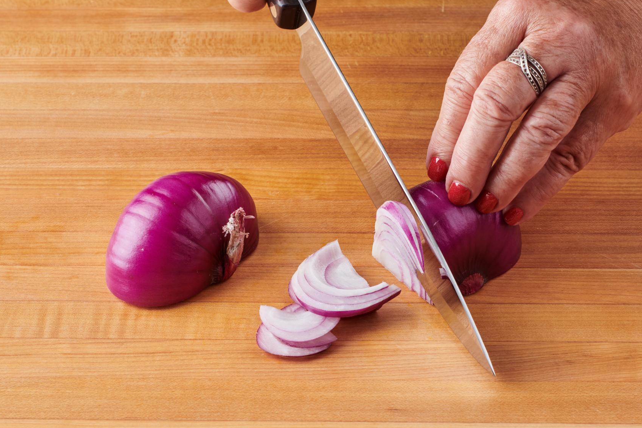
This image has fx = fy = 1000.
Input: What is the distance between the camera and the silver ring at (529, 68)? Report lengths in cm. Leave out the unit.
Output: 43.4
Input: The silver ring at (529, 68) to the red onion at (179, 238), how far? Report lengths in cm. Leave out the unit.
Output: 17.1
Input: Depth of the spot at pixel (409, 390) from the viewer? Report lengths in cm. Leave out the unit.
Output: 43.3
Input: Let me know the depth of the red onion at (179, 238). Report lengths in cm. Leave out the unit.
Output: 44.9
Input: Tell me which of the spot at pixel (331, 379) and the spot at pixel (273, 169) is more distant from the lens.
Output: spot at pixel (273, 169)
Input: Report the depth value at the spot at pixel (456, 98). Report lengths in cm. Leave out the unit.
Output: 45.2
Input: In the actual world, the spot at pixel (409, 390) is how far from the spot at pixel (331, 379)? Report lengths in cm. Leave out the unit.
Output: 3.4
